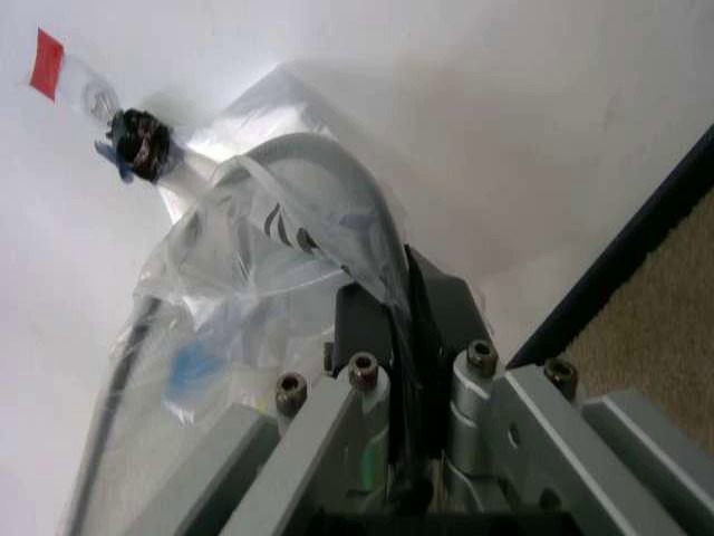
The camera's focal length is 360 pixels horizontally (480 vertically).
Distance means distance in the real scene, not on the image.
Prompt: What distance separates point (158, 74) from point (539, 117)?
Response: Approximately 42.4 cm.

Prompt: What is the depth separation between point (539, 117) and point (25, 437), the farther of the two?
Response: Approximately 16.7 cm.

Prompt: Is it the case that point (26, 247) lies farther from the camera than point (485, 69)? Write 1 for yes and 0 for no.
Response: 1

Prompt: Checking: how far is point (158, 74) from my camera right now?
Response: Approximately 38.7 cm.

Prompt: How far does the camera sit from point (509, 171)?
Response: Approximately 43.0 cm.

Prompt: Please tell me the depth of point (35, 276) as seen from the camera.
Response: Approximately 47.4 cm.

